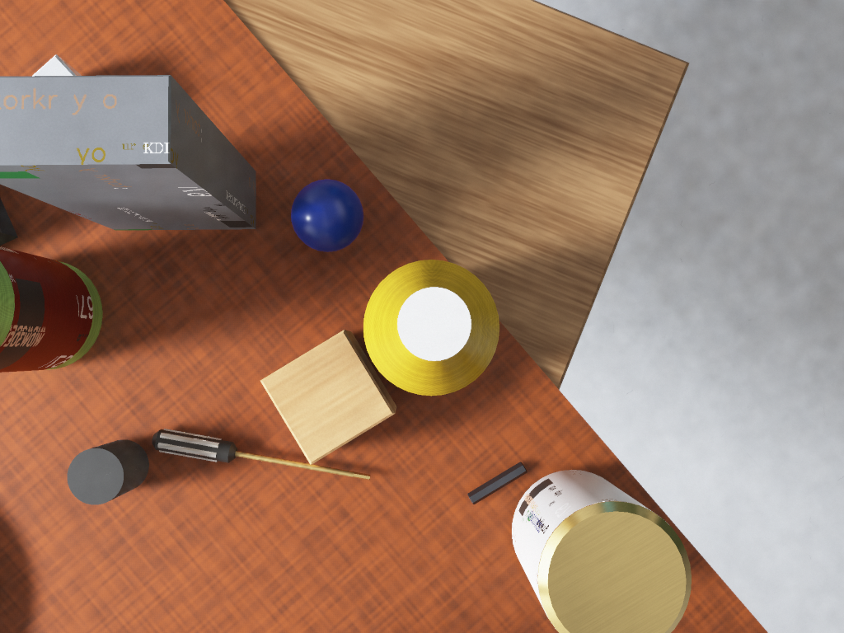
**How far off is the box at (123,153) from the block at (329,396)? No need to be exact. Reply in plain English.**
The block at (329,396) and the box at (123,153) sit about 174 mm from each other.

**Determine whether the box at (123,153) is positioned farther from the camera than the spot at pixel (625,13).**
no

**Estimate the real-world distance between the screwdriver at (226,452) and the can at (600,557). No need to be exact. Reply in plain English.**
From the screwdriver at (226,452) to the can at (600,557) it is 226 mm.

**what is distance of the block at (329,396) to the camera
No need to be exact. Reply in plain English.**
The distance from the camera to the block at (329,396) is 437 mm.

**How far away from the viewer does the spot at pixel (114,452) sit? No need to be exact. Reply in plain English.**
From where the picture was taken, the spot at pixel (114,452) is about 449 mm away.

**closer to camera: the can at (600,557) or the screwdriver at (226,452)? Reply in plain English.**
Between the can at (600,557) and the screwdriver at (226,452), the one closer to the camera is the can.

